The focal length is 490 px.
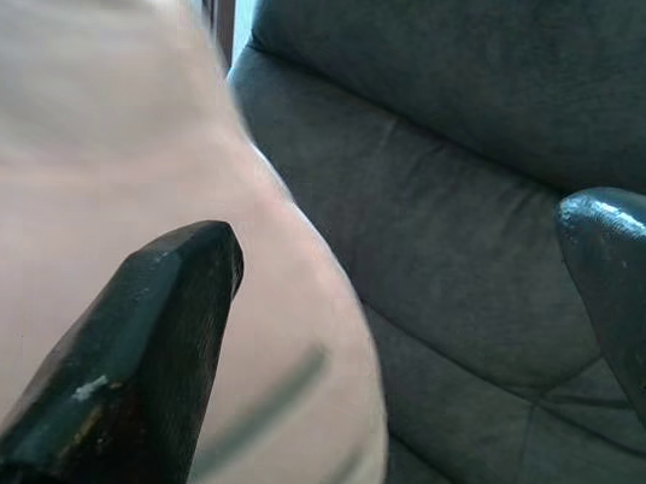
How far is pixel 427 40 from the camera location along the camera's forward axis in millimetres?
452

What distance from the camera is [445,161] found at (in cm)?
48.0

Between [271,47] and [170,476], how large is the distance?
1.922 ft

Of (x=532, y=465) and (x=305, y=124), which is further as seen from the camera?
(x=305, y=124)

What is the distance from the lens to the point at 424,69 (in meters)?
0.462

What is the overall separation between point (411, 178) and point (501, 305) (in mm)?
151

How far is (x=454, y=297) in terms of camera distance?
1.539 feet

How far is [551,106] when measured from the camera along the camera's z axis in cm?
40.5

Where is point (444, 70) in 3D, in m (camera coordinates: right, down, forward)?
(0.113, -0.161, 0.450)

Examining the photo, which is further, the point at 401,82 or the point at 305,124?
the point at 305,124

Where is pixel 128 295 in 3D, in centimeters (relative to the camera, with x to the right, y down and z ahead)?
(-2.7, 0.7, 6.7)

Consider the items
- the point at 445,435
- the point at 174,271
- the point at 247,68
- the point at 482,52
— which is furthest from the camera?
the point at 247,68

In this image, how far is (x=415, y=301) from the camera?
488 millimetres

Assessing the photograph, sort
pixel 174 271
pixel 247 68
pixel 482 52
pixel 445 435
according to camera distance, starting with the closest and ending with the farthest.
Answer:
pixel 174 271, pixel 482 52, pixel 445 435, pixel 247 68

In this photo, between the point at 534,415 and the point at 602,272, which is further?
the point at 534,415

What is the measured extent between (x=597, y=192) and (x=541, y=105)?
0.356 meters

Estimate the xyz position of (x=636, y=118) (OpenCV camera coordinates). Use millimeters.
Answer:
(245, -96, 373)

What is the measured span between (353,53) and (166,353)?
492 millimetres

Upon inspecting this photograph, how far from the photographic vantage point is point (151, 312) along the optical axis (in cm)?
6.4

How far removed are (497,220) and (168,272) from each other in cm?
42.7

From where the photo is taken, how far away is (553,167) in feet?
1.395

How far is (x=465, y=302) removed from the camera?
465 mm

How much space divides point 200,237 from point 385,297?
1.417ft
